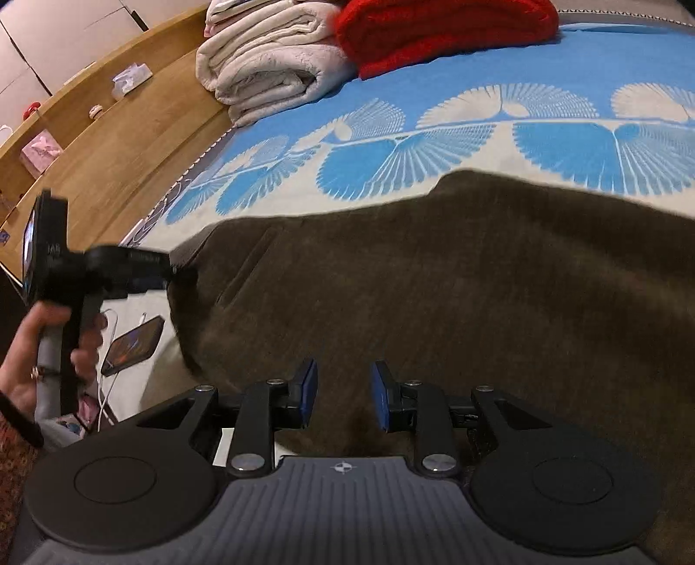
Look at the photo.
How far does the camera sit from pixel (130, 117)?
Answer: 81.5cm
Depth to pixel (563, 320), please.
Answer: 17.1cm
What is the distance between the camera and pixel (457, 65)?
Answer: 55.4cm
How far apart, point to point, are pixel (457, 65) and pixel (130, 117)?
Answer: 102.3cm
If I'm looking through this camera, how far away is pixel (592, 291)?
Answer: 16.8cm
